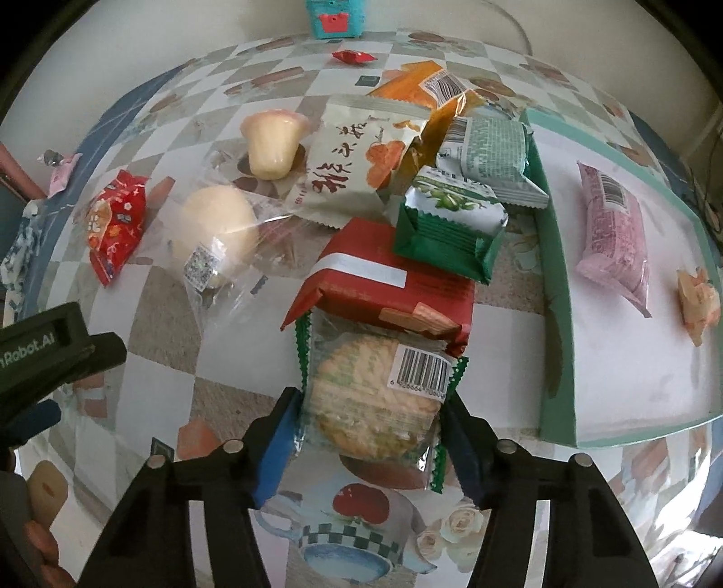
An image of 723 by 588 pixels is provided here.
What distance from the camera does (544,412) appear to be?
0.115 m

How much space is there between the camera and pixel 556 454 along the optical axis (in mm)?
111

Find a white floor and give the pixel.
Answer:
[610,347]

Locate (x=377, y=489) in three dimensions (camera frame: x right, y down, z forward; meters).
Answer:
(0.005, 0.080, 0.112)

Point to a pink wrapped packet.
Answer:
[617, 229]

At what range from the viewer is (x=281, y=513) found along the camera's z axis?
0.108 metres

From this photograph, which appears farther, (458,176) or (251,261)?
(251,261)

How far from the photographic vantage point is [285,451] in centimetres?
8.7

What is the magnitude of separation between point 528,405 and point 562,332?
1.61 inches

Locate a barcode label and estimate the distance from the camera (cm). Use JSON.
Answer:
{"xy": [421, 371], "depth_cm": 10.4}

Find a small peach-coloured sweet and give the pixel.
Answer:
(698, 301)

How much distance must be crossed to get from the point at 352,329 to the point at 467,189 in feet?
0.250

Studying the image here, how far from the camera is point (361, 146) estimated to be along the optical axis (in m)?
0.127

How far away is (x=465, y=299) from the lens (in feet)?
0.345

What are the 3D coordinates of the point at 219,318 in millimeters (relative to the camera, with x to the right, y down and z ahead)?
(-79, 0, 135)

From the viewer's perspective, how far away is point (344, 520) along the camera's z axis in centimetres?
10.7

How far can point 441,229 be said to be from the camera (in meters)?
0.089

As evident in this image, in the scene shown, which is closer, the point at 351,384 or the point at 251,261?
the point at 351,384

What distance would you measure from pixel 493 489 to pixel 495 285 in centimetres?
10.6

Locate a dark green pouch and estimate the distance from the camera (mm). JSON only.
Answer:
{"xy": [448, 226], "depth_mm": 88}

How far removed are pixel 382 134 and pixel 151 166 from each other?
231 millimetres
